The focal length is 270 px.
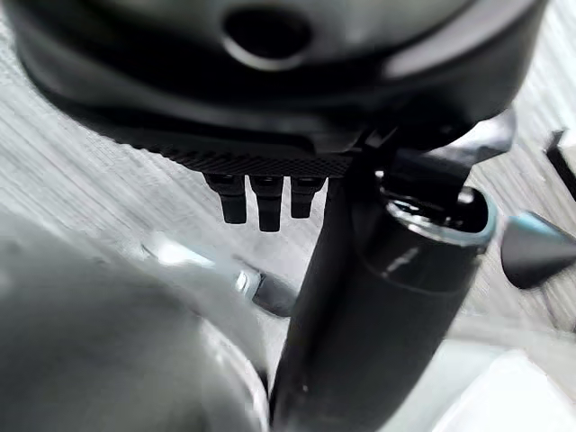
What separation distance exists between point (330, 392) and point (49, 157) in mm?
611

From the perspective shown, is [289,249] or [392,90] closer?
[392,90]

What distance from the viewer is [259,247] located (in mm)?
592

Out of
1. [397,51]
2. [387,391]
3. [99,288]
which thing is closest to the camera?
[397,51]

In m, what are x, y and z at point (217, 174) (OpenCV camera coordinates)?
(-0.028, -0.018, 0.092)

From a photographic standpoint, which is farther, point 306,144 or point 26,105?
point 26,105

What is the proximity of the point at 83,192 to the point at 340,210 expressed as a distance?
580 millimetres

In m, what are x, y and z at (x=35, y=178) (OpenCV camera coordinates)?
(-0.456, -0.083, 0.465)

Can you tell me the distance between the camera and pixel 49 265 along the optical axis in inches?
5.44

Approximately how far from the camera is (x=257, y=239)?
0.590 meters

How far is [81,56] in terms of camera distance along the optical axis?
43 millimetres

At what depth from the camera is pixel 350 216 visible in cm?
6.5

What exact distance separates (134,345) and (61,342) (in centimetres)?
2.4

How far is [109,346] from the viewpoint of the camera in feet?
0.337

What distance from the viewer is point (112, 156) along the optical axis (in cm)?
49.6

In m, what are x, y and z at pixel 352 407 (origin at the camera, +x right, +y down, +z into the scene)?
(0.016, 0.056, 0.086)

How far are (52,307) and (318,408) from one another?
0.352 ft

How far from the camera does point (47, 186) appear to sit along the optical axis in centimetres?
47.1

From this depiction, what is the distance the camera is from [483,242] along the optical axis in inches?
2.37

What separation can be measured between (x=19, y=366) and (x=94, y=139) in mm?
504

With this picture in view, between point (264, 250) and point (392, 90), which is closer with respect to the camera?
point (392, 90)

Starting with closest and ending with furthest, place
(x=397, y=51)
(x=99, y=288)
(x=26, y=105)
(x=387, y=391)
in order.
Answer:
(x=397, y=51)
(x=387, y=391)
(x=99, y=288)
(x=26, y=105)

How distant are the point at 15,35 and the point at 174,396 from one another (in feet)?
0.480
